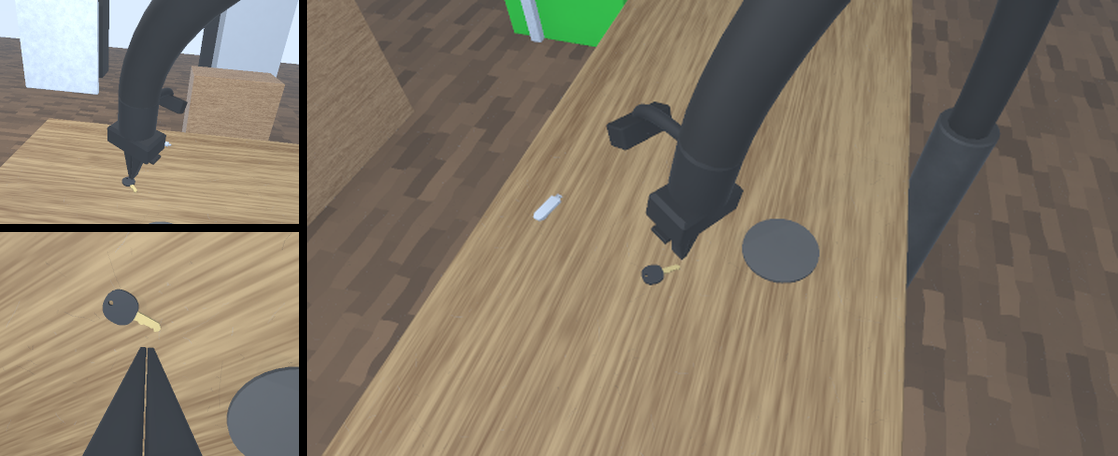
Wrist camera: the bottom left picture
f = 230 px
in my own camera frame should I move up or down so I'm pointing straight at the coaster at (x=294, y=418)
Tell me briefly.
Needs to go down.

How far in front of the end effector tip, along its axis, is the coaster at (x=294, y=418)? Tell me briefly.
About 1.3cm along the axis.

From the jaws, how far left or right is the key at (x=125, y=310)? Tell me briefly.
1.6cm to the left, more or less.

